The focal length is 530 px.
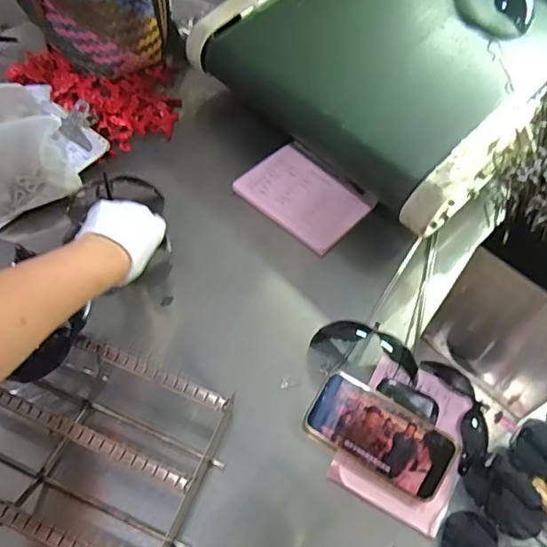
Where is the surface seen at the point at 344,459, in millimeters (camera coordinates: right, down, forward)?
(79, 205, 584)

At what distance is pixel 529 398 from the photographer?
638mm

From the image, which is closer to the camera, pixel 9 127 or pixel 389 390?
pixel 389 390

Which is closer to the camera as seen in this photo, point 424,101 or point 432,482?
point 432,482

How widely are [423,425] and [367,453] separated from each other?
0.068 meters

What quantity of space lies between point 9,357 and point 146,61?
668 mm

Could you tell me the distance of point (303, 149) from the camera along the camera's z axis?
0.862 m

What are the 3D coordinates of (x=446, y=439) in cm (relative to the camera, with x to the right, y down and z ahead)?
(18.6, 17.9, 57.1)

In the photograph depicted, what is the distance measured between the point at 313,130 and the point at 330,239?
6.29 inches

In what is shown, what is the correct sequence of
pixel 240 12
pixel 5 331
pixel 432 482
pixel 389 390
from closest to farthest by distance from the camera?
pixel 5 331, pixel 432 482, pixel 389 390, pixel 240 12

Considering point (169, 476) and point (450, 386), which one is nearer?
point (169, 476)

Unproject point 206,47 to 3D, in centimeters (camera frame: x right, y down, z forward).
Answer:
(-10.5, -35.4, 82.9)

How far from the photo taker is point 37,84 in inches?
35.28

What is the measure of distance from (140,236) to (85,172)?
0.273 m

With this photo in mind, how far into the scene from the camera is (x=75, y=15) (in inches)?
31.97

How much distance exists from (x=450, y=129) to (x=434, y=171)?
93mm

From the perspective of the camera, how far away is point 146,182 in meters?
0.789

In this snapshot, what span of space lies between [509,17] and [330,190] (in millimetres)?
362

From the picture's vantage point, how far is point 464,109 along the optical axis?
73.3 centimetres

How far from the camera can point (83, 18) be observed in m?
0.815

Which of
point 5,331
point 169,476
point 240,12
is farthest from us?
point 240,12

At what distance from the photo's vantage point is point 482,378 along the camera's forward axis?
65.6 cm

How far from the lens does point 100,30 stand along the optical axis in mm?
836
